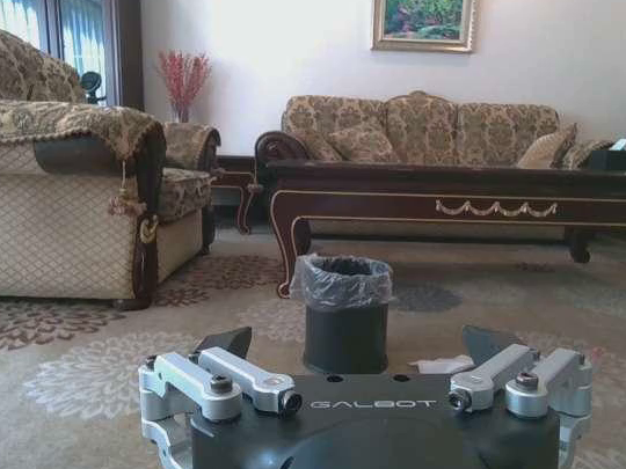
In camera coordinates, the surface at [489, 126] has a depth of 3.30 metres.
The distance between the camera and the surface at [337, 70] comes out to 3.60 metres.
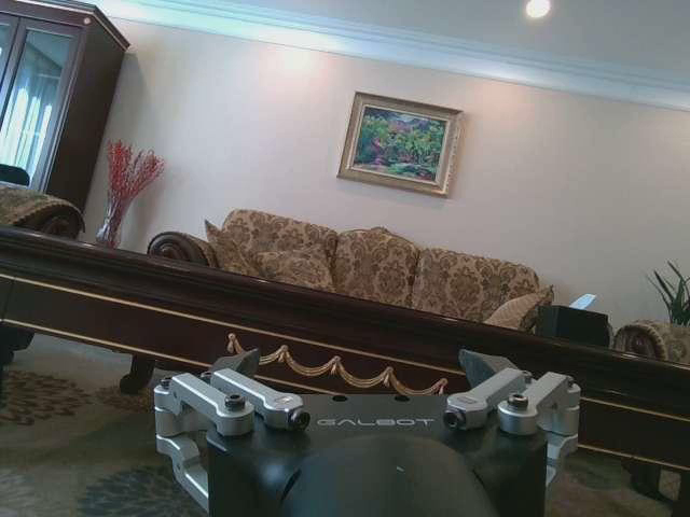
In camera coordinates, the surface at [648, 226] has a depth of 2.91 metres.
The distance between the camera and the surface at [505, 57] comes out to 3.08 metres.
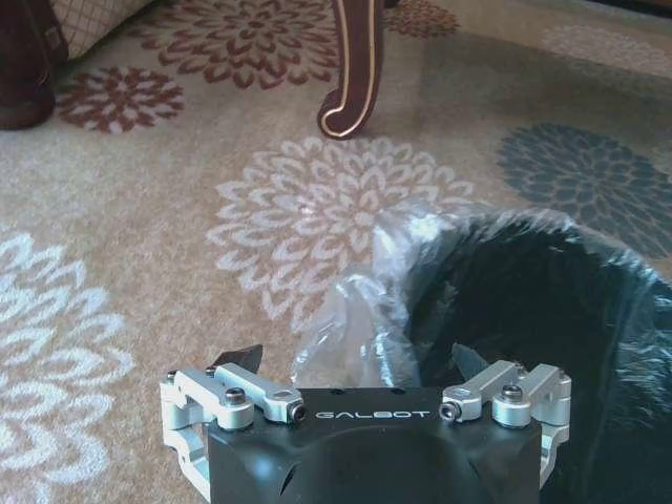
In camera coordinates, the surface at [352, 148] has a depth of 0.75 metres.
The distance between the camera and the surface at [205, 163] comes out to 0.67 metres.
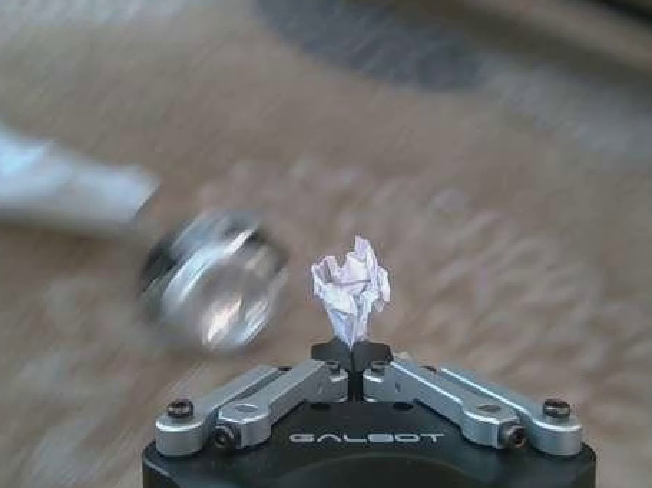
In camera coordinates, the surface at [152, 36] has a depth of 0.63 metres.
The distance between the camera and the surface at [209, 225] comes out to 0.35 metres.
